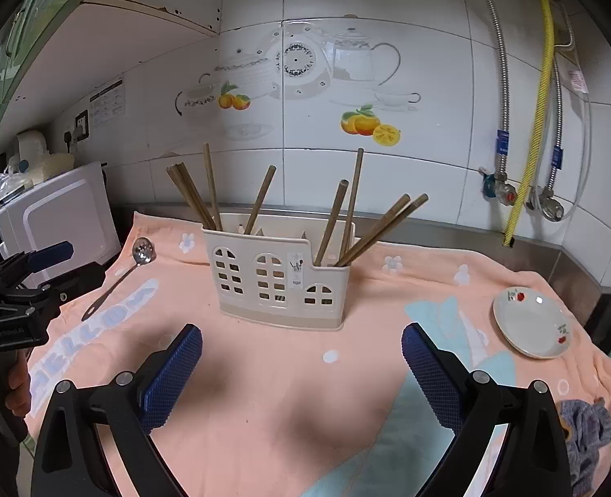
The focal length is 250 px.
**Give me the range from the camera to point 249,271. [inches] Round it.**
12 in.

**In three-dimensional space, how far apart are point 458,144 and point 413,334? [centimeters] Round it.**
39 cm.

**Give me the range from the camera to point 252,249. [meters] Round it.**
0.30 m.

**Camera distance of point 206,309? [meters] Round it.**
0.38 m.

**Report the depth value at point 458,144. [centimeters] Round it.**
34 cm.

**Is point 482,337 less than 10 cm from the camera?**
No.

